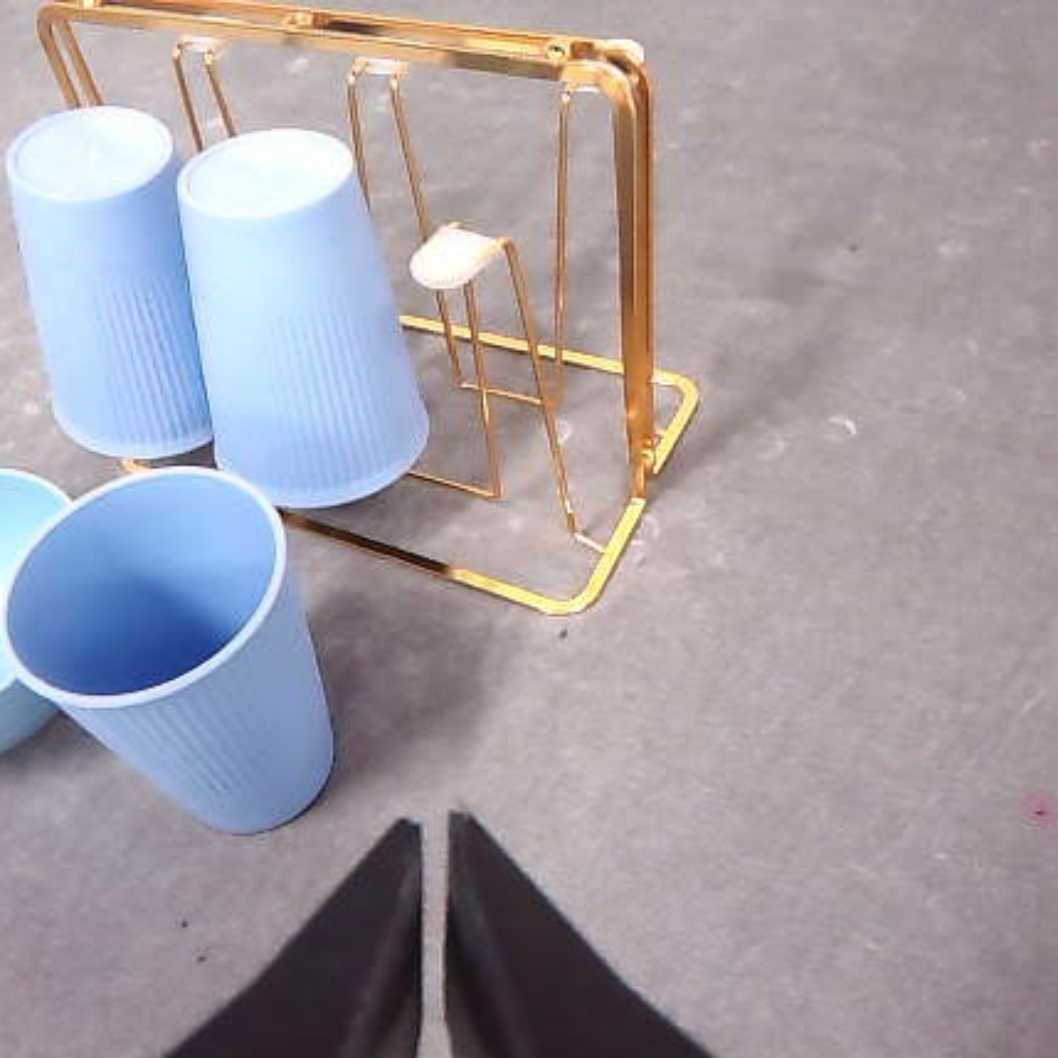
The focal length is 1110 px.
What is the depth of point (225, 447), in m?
0.403
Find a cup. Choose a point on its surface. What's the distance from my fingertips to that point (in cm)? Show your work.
Where the fingertips would meet: at (437, 855), depth ≈ 12.3 cm
Cup: at (154, 615), depth ≈ 36.1 cm
Ahead = object depth − fingertip depth = 36.1 − 12.3 = 23.8 cm
Right of the fingertips ≈ -9.0 cm
Down from the fingertips ≈ -2.1 cm
Straight-line distance = √(ahead² + right² + down²) = √(23.8² + (-9.0)² + (-2.1)²) = 25.5 cm
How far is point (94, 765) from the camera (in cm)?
40.4
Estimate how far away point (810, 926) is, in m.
0.324
